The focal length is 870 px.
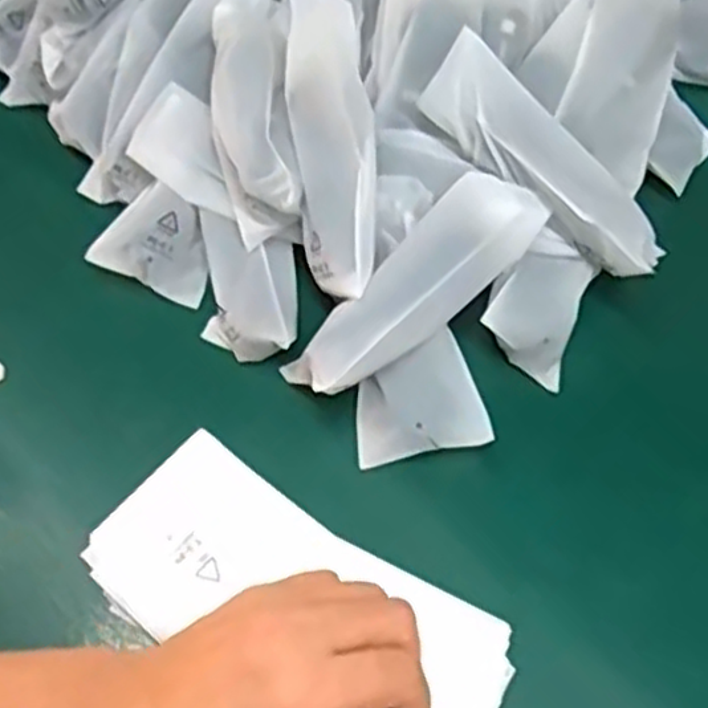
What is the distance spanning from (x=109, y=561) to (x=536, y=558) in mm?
194

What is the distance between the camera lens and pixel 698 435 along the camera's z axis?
439 mm

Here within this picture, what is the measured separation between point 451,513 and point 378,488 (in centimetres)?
3.7

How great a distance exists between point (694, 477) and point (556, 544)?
7.7cm

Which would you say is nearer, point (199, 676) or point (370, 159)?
point (199, 676)

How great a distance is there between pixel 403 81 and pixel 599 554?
26.2 centimetres

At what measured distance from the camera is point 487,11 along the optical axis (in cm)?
46.2

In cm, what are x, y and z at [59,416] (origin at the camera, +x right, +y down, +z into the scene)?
(-14.6, 3.1, 43.1)

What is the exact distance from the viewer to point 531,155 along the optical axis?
0.444 meters

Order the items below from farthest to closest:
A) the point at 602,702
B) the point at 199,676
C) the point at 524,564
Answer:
the point at 524,564 > the point at 602,702 > the point at 199,676

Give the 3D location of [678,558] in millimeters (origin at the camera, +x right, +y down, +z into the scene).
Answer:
(148, 94, 403)

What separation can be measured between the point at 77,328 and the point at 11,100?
0.163 meters

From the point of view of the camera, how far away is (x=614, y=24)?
1.551 ft

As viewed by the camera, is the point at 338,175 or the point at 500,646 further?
the point at 338,175

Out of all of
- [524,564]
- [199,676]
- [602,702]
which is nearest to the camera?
[199,676]

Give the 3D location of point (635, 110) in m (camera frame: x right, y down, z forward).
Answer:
(0.153, -0.132, 0.476)

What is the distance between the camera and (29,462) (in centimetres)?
41.7

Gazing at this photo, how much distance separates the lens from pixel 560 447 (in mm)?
435

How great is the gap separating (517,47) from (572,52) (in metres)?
0.029

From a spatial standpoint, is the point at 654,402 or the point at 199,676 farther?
the point at 654,402

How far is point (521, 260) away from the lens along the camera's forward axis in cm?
45.2

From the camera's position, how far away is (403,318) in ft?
1.357

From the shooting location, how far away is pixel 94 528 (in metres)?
0.392
